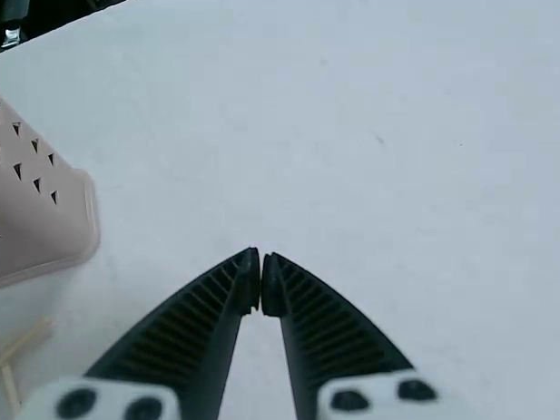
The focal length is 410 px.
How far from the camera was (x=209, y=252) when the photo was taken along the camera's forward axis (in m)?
0.270

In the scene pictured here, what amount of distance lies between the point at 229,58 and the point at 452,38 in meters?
0.175

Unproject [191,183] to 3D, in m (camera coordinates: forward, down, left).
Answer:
(0.291, -0.019, 0.063)

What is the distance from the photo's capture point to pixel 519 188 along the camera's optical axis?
0.888 feet

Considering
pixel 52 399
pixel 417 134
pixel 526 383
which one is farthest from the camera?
pixel 417 134

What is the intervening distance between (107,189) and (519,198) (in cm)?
27.9

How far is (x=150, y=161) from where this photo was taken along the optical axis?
30.2 centimetres

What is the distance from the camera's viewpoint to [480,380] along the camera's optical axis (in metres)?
0.231

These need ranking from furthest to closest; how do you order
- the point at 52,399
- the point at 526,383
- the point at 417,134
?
the point at 417,134, the point at 526,383, the point at 52,399

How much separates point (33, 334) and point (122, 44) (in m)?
0.239

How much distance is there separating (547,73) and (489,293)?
0.173 meters

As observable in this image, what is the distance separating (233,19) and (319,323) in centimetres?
31.6

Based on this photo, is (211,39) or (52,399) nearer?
(52,399)

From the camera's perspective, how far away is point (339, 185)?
0.281 metres

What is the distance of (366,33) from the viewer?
13.07 inches

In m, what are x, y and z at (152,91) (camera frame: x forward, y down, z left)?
(0.329, -0.095, 0.103)

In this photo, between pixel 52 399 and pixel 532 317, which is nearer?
pixel 52 399

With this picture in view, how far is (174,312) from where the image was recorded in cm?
10.2

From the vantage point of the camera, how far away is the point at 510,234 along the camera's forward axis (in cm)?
26.0

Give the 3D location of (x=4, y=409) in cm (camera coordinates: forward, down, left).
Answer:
(24.2, 11.9, 16.4)

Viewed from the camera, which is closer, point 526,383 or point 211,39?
point 526,383

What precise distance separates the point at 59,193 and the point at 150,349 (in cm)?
18.3

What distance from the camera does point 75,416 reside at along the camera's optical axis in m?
0.069
